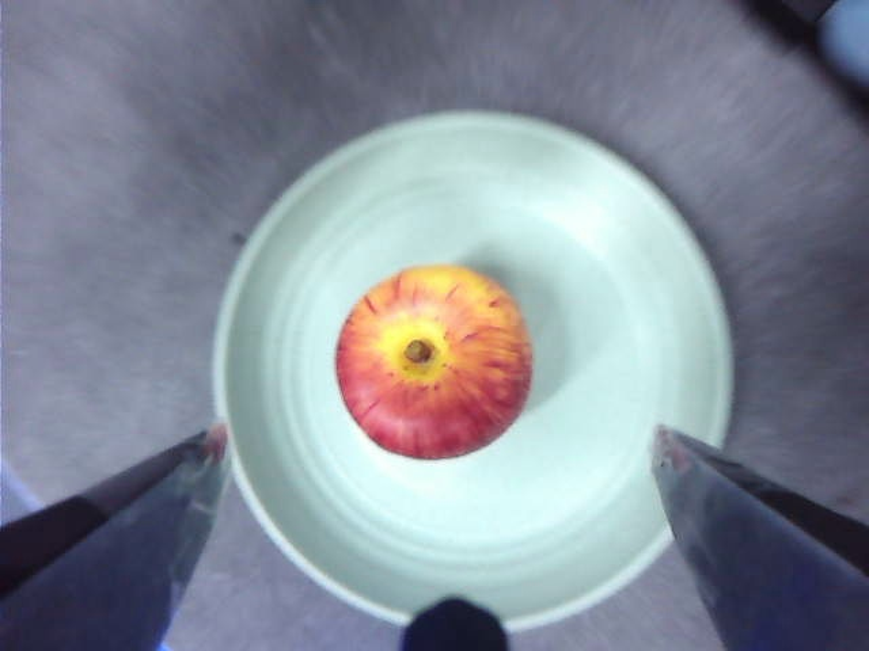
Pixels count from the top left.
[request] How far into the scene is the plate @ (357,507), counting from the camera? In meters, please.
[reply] 0.260 meters
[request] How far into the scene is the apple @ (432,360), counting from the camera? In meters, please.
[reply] 0.194 meters
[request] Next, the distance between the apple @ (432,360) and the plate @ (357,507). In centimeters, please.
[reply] 9.9 centimeters
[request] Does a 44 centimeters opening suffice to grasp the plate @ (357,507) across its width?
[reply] Yes
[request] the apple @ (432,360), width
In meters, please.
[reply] 0.064 meters
